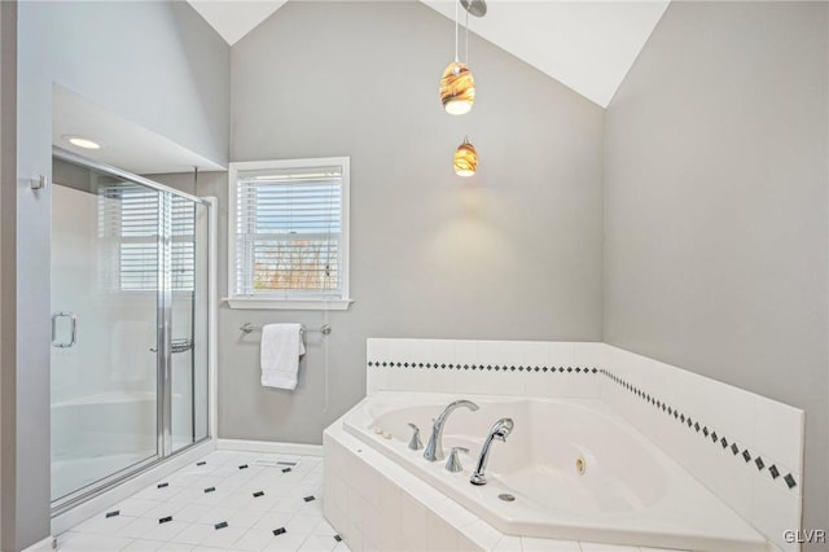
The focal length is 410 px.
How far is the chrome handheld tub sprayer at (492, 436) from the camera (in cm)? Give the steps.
Endpoints: (507, 417), (473, 484)
Actual span ≈ 29.1 cm
Apparent span = √((507 - 473)² + (484 - 417)²) = 75 px
Distance from the camera = focal length × actual span / apparent span = 410 × 29.1 / 75 = 159.1 cm
